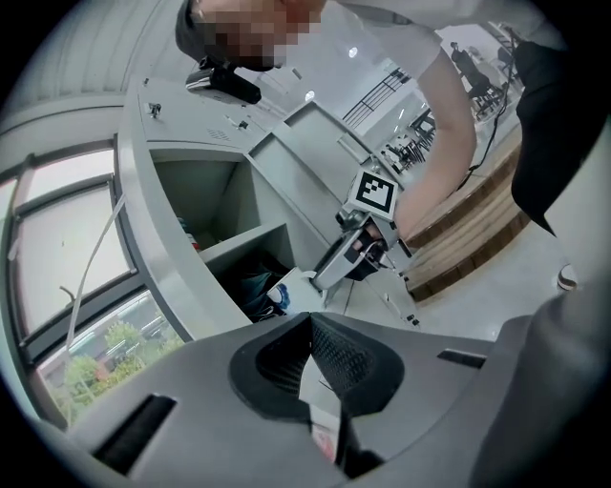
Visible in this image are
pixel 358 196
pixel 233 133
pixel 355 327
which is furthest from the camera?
pixel 233 133

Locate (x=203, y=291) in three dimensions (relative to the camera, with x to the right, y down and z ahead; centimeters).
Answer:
(-10.4, 4.7, 12.4)

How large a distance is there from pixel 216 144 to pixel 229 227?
0.956 feet

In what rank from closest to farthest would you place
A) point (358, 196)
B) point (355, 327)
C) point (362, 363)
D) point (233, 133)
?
point (362, 363) < point (355, 327) < point (358, 196) < point (233, 133)

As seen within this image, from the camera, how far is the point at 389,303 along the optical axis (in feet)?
1.356

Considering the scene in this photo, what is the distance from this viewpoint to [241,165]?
37.1 cm

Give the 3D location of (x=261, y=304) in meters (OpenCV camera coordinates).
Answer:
(-0.108, 0.143, 0.318)

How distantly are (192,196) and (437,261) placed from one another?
1050 mm

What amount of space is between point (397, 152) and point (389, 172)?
5348mm

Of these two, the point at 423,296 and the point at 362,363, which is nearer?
the point at 362,363

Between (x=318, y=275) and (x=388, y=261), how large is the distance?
4.35 inches

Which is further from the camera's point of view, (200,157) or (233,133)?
(233,133)

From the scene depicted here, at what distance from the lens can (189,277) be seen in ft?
0.396

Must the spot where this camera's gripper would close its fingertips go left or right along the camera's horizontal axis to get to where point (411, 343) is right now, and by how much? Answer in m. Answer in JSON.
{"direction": "right", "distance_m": 0.050}

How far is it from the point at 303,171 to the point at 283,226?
0.153 metres

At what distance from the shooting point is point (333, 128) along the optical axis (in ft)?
1.010

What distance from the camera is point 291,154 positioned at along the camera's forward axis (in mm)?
330

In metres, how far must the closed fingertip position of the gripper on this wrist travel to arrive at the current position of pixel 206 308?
0.106

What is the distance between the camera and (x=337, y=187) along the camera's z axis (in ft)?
1.055

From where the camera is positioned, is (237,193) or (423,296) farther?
(423,296)

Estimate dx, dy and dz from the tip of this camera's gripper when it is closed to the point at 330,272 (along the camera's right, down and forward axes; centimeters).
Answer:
(2.6, -1.4, 8.9)

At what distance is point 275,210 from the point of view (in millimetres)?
379

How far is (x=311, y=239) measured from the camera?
36.4 centimetres

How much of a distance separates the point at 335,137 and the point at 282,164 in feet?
0.499

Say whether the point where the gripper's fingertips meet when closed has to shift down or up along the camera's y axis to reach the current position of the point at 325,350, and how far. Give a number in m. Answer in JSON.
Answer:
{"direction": "down", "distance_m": 0.024}

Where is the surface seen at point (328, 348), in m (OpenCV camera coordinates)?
(0.015, 0.072, 0.087)

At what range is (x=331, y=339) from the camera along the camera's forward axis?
84 mm
